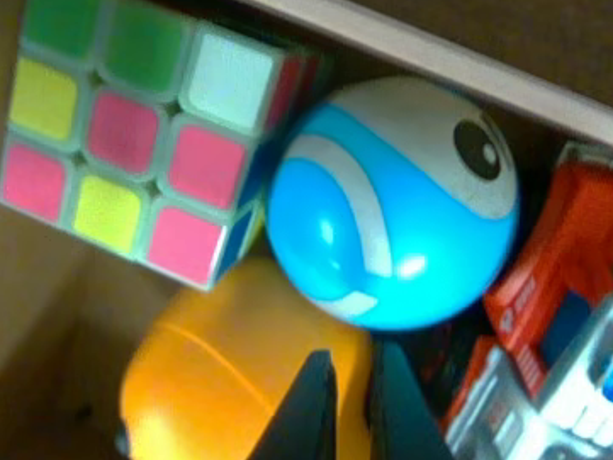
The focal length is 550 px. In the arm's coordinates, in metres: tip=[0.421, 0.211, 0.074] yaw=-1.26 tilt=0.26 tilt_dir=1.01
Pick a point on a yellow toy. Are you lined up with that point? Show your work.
Yellow toy: at (235, 336)
Going straight down, the gripper lands at: (351, 331)
Gap right in the image ~ -0.028 m
Gap up in the image ~ -0.008 m
Image right, in the arm's axes = (cos(yaw), sin(yaw)) = (cos(-1.26), sin(-1.26)) = (0.306, -0.952)
Image up, in the arm's axes = (-sin(yaw), cos(yaw)) = (0.952, 0.306)
Move = gap right * image right + gap up * image up = -0.028 * (0.306, -0.952) + (-0.008) * (0.952, 0.306) = (-0.016, 0.024) m
Target = tip + move = (0.421, 0.211) + (-0.016, 0.024) = (0.405, 0.235) m
Distance to move = sqrt((-0.016)**2 + 0.024**2) = 0.029 m
Lined up (within 0.02 m)? 0.029 >= 0.02, so no
